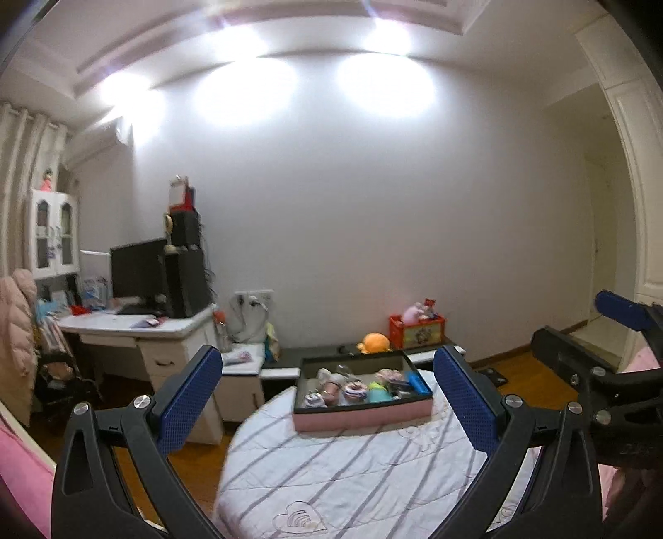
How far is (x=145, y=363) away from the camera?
3.336 ft

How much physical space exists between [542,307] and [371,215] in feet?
6.141

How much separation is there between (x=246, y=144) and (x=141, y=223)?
0.943 meters

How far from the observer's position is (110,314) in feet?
4.240

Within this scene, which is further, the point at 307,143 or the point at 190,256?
the point at 307,143

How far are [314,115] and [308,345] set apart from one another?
1529mm

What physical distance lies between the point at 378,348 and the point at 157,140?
2092 millimetres

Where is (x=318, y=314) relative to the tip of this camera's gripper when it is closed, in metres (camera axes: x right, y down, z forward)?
(-0.045, 0.223, 1.470)

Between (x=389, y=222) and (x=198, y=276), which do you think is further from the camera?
(x=389, y=222)

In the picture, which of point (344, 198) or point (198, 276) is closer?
point (198, 276)

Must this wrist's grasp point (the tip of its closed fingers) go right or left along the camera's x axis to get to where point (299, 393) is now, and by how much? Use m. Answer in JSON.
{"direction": "left", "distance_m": 0.056}

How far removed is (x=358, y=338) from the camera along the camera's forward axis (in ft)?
5.356

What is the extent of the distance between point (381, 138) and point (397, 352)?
1408mm

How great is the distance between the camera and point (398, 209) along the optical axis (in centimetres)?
156.2

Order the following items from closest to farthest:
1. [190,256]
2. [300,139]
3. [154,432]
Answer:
[154,432]
[190,256]
[300,139]

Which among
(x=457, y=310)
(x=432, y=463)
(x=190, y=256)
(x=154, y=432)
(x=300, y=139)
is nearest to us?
(x=154, y=432)

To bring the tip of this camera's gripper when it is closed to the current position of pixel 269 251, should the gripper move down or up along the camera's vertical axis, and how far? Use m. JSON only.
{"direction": "up", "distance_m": 0.168}

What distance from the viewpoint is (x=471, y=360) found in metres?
1.711

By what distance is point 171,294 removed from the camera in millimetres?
1193

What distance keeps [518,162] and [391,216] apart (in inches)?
53.80

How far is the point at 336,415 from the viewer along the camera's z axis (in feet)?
1.398

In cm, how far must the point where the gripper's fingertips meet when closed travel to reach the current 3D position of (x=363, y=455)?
36.1

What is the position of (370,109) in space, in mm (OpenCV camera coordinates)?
(310, -1128, 1478)

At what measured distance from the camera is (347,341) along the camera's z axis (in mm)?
1630

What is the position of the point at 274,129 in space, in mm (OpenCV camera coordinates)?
(-335, -939, 1461)

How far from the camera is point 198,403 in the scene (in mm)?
88

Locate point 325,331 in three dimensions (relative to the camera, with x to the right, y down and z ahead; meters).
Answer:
(-0.001, 0.372, 1.614)
